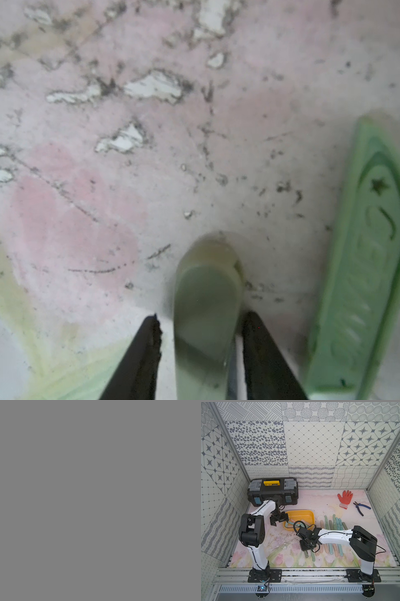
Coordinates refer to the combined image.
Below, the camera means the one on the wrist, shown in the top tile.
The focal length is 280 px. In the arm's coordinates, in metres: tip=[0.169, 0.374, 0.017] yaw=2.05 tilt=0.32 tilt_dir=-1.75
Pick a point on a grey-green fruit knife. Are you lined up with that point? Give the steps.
Grey-green fruit knife: pixel (206, 293)
Going straight down, the gripper lands at: (199, 332)
Error right in the image ~ 0.003 m
Error up in the image ~ 0.020 m
Image right, in the arm's axes = (cos(yaw), sin(yaw)) = (cos(2.05), sin(2.05)) = (-0.461, 0.887)
Image up, in the arm's axes = (-sin(yaw), cos(yaw)) = (-0.887, -0.461)
Move = error right * image right + error up * image up = 0.003 * (-0.461, 0.887) + 0.020 * (-0.887, -0.461) = (-0.019, -0.007) m
New position = tip + move = (0.169, 0.374) + (-0.019, -0.007) = (0.150, 0.367) m
Distance to move = sqrt((-0.019)**2 + (-0.007)**2) = 0.02025 m
Lined up (within 0.02 m)? 0.02025 >= 0.02, so no
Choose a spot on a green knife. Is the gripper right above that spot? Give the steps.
Green knife: pixel (364, 264)
Going straight down, the gripper lands at: (199, 332)
Error right in the image ~ 0.045 m
Error up in the image ~ 0.033 m
Image right, in the arm's axes = (cos(yaw), sin(yaw)) = (cos(2.05), sin(2.05)) = (-0.461, 0.887)
Image up, in the arm's axes = (-sin(yaw), cos(yaw)) = (-0.887, -0.461)
Move = error right * image right + error up * image up = 0.045 * (-0.461, 0.887) + 0.033 * (-0.887, -0.461) = (-0.050, 0.025) m
New position = tip + move = (0.169, 0.374) + (-0.050, 0.025) = (0.119, 0.399) m
Distance to move = sqrt((-0.050)**2 + 0.025**2) = 0.056 m
Lined up (within 0.02 m)? 0.056 >= 0.02, so no
